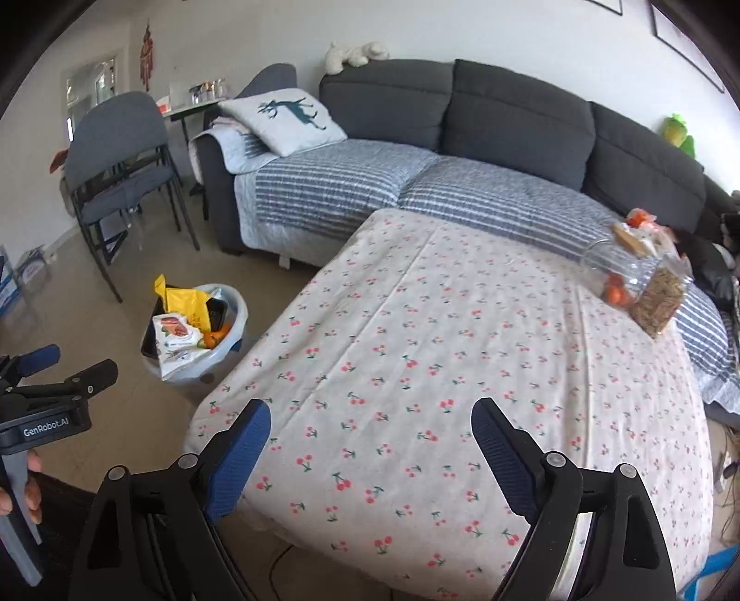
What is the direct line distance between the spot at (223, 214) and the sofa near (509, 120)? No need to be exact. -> Around 1108 millimeters.
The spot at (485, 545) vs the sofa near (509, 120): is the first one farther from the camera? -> No.
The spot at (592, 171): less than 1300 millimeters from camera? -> Yes.
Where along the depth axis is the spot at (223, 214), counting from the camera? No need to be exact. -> Around 897 millimeters.
